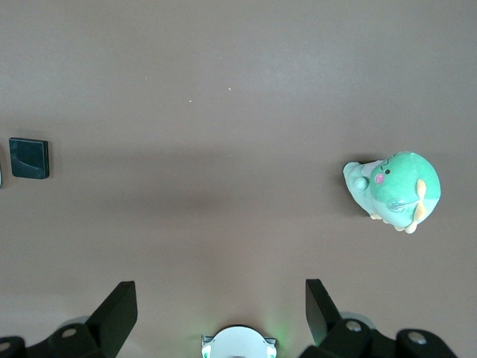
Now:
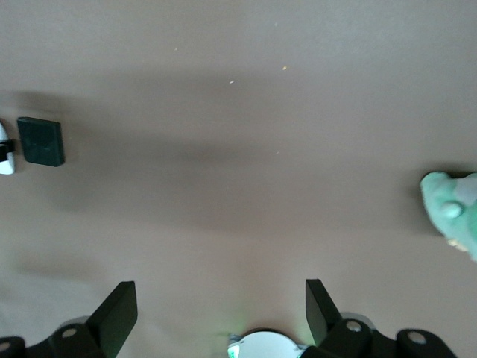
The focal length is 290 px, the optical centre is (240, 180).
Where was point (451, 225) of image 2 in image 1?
[364, 197]
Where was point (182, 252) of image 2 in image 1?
[155, 253]
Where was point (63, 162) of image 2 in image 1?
[48, 175]
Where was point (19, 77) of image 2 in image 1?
[14, 104]
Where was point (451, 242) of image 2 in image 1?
[374, 216]
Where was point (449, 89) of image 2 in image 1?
[349, 99]
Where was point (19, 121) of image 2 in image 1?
[11, 141]
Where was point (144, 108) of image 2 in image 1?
[120, 125]
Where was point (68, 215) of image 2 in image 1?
[48, 227]
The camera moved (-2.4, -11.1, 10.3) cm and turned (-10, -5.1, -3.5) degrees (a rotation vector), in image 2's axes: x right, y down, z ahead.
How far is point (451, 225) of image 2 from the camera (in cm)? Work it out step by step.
In image 1: (364, 197)
Lens distortion: small
With the camera's turn undone = (364, 197) rotated by (10, 5.1, 3.5) degrees = (396, 155)
Parallax in y = 155 − 225 = -70 px
Pixels from centre = 155 − 180 = -25 px
Depth = (focal length × move down − pixels from centre × move ahead) / parallax = (290 × (-11.1) − (-25) × 10.3) / (-70) = (-3219 − (-257.5)) / (-70) = -2961.5 / (-70) = 42.3 cm
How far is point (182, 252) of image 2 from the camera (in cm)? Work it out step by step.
In image 1: (155, 253)
Lens distortion: small
With the camera's turn undone = (155, 253) rotated by (10, 5.1, 3.5) degrees = (182, 196)
Parallax in y = 196 − 252 = -56 px
Pixels from centre = 196 − 180 = 16 px
Depth = (focal length × move down − pixels from centre × move ahead) / parallax = (290 × (-11.1) − 16 × 10.3) / (-56) = (-3219 − 164.8) / (-56) = -3383.8 / (-56) = 60.4 cm
